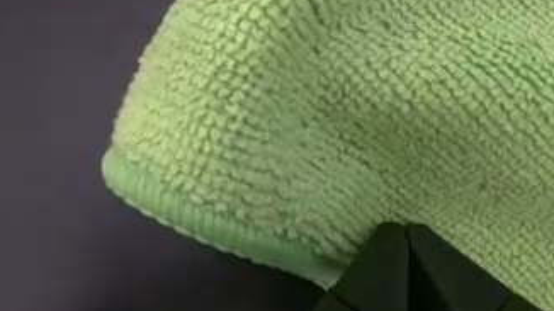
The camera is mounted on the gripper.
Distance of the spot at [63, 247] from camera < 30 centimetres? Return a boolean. True
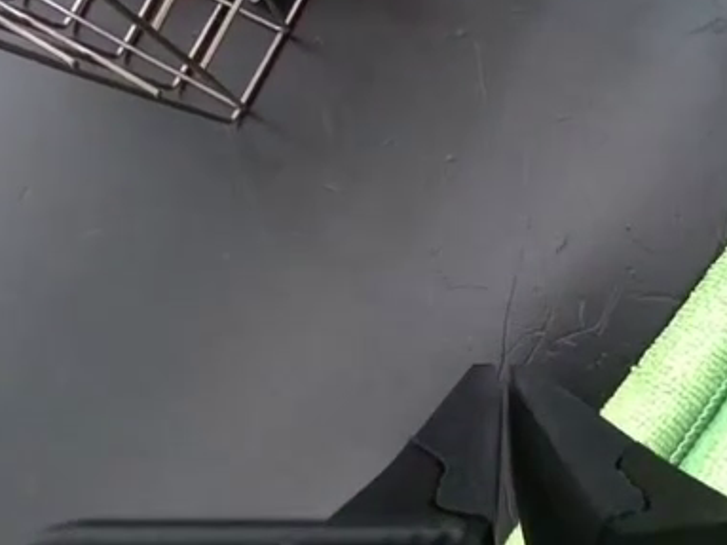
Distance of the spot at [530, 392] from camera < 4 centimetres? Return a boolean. False
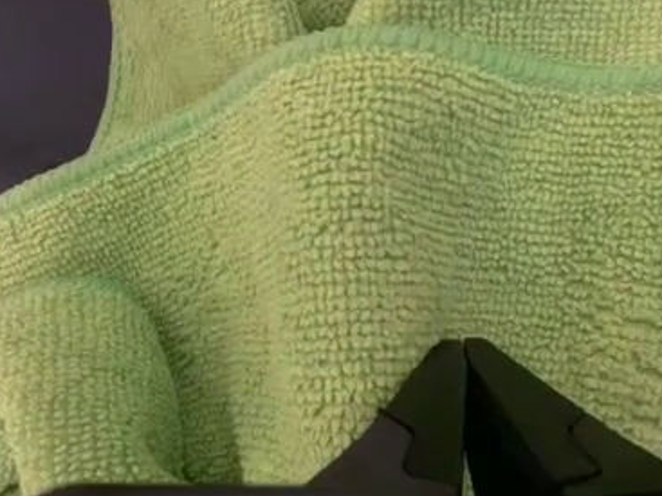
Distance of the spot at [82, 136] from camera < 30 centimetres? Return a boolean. True
